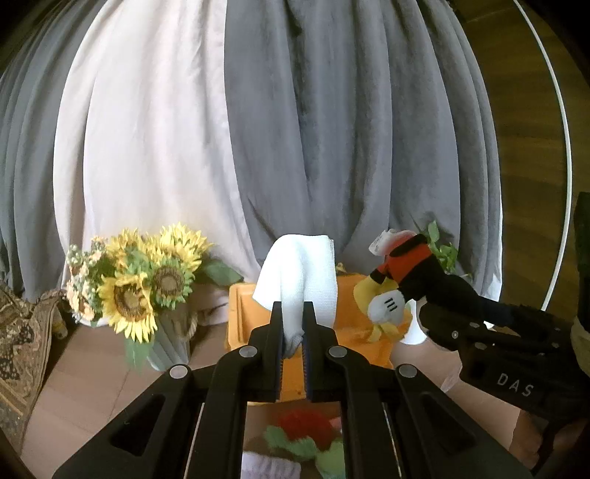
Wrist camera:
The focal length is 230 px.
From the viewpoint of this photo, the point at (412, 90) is 38.7 cm away.
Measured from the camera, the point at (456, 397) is 27.8 cm away.
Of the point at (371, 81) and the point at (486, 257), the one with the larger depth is the point at (486, 257).
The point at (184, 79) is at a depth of 30.5 cm.
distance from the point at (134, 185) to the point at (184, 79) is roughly 23.0 cm
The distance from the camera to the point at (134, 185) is 36.0 cm.
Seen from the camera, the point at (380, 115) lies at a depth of 37.4 cm.
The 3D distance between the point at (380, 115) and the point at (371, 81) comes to 8.5 cm.
